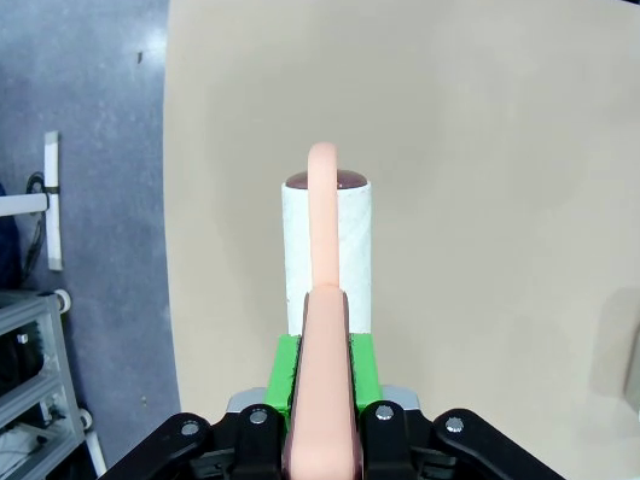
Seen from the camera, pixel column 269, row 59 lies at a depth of 41 cm.
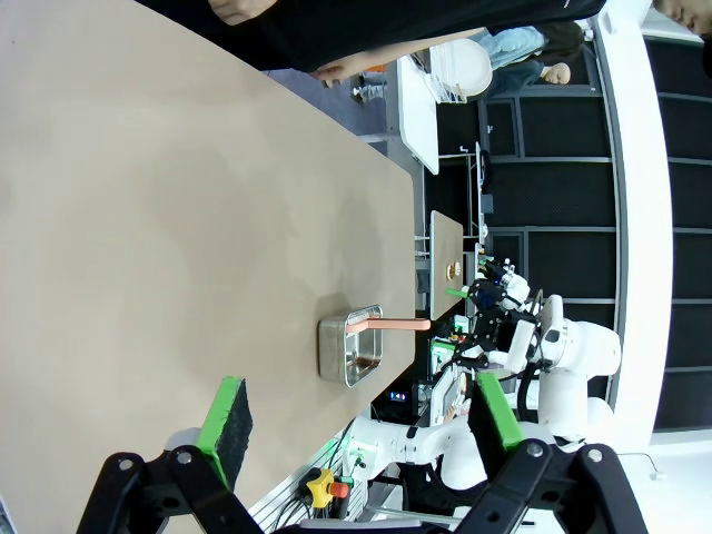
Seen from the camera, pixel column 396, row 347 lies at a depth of 107 cm.
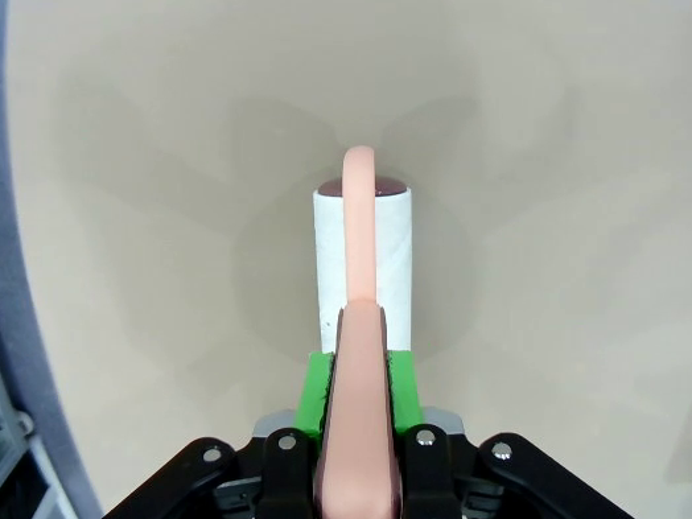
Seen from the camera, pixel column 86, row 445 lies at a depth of 28 cm.
